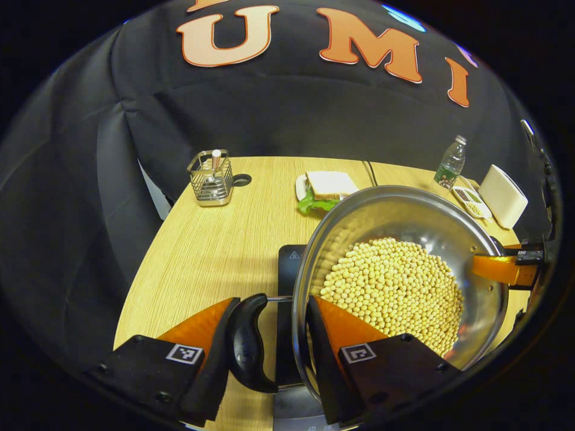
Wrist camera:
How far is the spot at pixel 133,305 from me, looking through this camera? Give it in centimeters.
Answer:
approx. 22 centimeters
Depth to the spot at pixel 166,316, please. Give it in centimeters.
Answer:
approx. 22 centimeters
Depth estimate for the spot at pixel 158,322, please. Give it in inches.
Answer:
approx. 8 inches
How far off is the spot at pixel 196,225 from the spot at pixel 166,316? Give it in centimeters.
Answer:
approx. 22 centimeters
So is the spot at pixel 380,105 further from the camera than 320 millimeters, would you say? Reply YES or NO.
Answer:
YES
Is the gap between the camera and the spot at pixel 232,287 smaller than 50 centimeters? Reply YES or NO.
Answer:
YES
